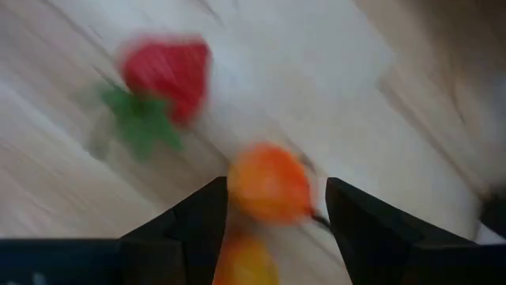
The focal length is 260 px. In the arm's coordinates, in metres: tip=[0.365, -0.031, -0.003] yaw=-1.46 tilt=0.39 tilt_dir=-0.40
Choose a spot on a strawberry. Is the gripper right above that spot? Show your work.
Strawberry: pixel (170, 70)
Spot straight below the gripper: (278, 188)
Offset right in the image ≈ -0.043 m
Offset up in the image ≈ 0.046 m
Image right, in the arm's axes = (cos(yaw), sin(yaw)) = (cos(-1.46), sin(-1.46)) = (0.111, -0.994)
Image up, in the arm's axes = (-sin(yaw), cos(yaw)) = (0.994, 0.111)
Move = offset right × image right + offset up × image up = -0.043 × (0.111, -0.994) + 0.046 × (0.994, 0.111) = (0.041, 0.048) m
Goal = tip + move = (0.365, -0.031) + (0.041, 0.048) = (0.406, 0.017) m
Distance to move = √(0.041² + 0.048²) = 0.063 m
Lined up (within 0.02 m)? 0.063 ≥ 0.02, so no
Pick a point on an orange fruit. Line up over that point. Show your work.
Orange fruit: pixel (269, 184)
Spot straight below the gripper: (278, 188)
Offset right in the image ≈ -0.005 m
Offset up in the image ≈ 0.003 m
Image right, in the arm's axes = (cos(yaw), sin(yaw)) = (cos(-1.46), sin(-1.46)) = (0.111, -0.994)
Image up, in the arm's axes = (-sin(yaw), cos(yaw)) = (0.994, 0.111)
Move = offset right × image right + offset up × image up = -0.005 × (0.111, -0.994) + 0.003 × (0.994, 0.111) = (0.002, 0.005) m
Goal = tip + move = (0.365, -0.031) + (0.002, 0.005) = (0.367, -0.026) m
Distance to move = √(0.002² + 0.005²) = 0.005 m
Lined up before the move (within 0.02 m)? 0.005 < 0.02, so yes
